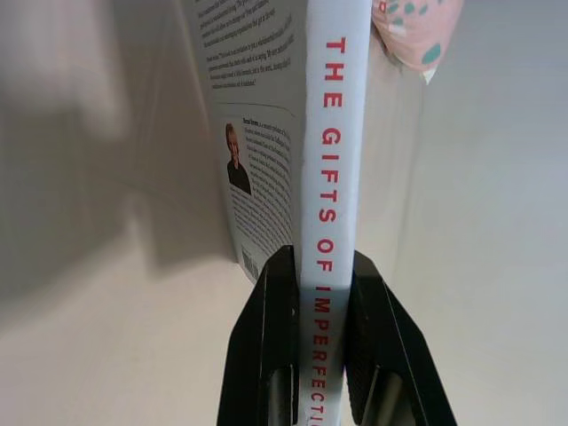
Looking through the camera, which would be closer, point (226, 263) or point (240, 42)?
point (240, 42)

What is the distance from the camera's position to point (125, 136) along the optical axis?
142 millimetres

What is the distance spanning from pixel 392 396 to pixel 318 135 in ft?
0.162

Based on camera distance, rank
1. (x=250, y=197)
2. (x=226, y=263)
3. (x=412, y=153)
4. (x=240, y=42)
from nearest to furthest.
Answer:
(x=240, y=42) → (x=250, y=197) → (x=226, y=263) → (x=412, y=153)

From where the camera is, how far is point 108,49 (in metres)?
0.132

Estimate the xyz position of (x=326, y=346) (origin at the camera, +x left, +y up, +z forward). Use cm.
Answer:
(-0.9, -2.9, 8.0)

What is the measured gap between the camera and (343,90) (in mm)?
68

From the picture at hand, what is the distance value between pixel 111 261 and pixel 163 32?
97mm

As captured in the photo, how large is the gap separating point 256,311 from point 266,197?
2.67 inches

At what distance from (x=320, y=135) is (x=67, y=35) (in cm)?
10.1

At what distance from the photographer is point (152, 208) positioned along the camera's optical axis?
156 mm

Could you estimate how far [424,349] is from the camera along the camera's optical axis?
0.067m

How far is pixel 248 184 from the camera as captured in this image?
15.1 centimetres

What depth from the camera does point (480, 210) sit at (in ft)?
2.641

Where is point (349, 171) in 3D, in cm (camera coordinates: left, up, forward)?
(-1.2, 0.8, 7.1)

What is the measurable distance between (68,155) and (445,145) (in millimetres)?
850

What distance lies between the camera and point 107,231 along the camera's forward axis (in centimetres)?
13.8

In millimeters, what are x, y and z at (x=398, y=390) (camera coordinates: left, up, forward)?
(-20, -31, 64)

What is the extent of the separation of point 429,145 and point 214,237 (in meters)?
0.756

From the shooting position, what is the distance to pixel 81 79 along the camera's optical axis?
12.4 centimetres

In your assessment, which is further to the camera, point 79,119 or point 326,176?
point 79,119

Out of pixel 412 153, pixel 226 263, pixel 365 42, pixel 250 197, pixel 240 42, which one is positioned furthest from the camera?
pixel 412 153

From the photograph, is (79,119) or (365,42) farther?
(79,119)
